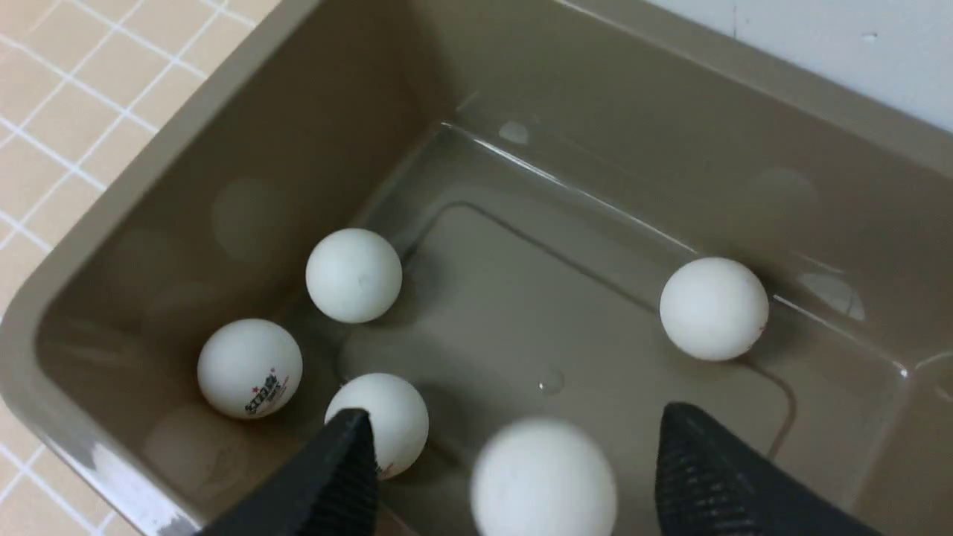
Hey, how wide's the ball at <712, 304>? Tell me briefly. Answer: The real-world width of the ball at <712, 304> is close to 3.9 cm.
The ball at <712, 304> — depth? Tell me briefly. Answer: In this image, the depth of the ball at <712, 304> is roughly 25.1 cm.
